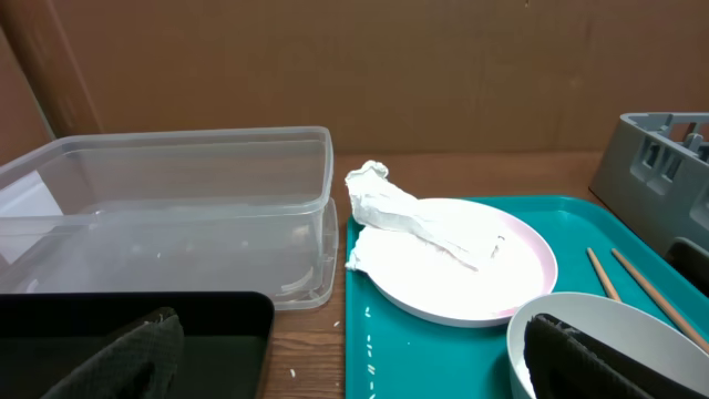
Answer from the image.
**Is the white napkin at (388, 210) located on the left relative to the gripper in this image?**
nope

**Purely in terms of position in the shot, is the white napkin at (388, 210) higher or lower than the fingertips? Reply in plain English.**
In the shot, the white napkin at (388, 210) appears higher than the fingertips.

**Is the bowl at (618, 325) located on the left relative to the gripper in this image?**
nope

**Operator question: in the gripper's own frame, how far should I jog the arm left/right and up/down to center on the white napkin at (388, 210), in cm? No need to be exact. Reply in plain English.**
Shift 3 cm right and 10 cm down.

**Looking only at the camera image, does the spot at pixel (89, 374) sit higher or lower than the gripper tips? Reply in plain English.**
In the camera image, the spot at pixel (89, 374) appears lower than the gripper tips.

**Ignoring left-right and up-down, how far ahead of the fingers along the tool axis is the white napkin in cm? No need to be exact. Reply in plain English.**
27 cm from the fingertips.

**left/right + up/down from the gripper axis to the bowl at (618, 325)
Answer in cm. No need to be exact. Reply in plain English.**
It's 19 cm right and 12 cm down.

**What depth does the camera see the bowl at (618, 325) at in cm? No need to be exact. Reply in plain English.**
25 cm, roughly.

